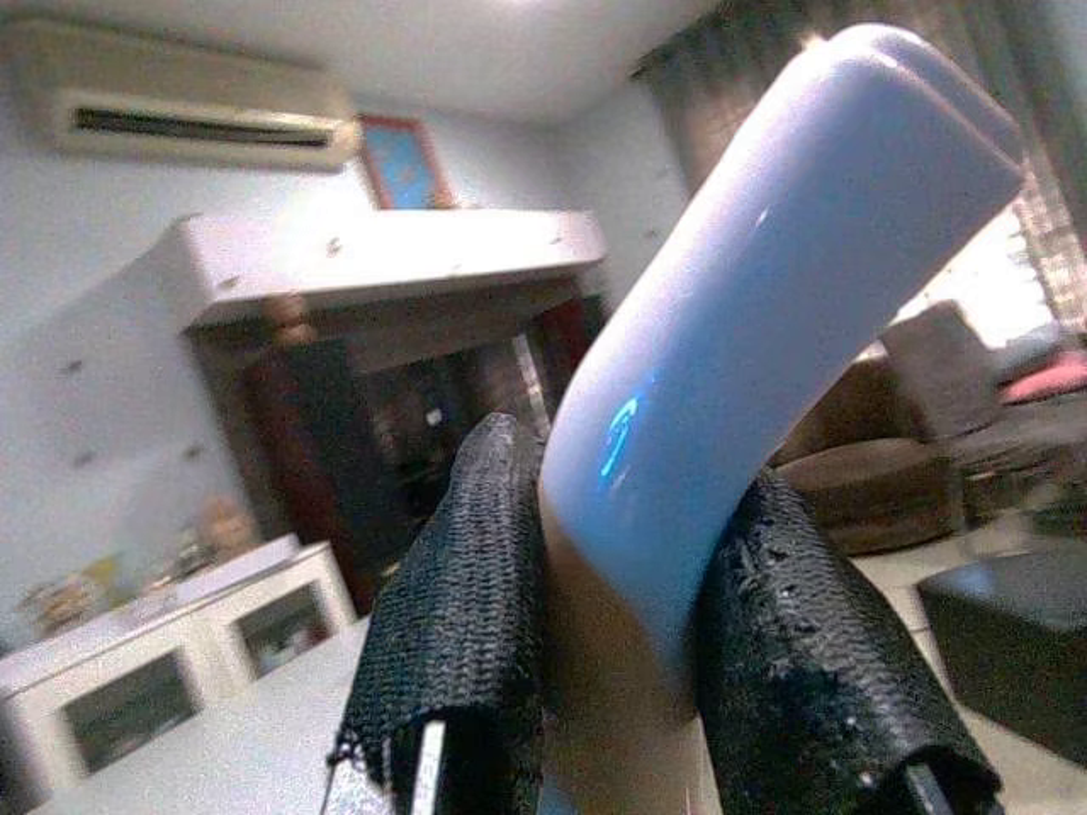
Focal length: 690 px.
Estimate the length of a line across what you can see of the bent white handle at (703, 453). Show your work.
Actual size ~ 8.2 cm
Edges: (552, 734), (924, 45)
Size in pixels = sqrt((924 - 552)**2 + (734 - 45)**2) = 783 px
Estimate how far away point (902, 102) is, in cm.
6.3
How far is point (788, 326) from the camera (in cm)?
6.6
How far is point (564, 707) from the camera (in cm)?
7.7
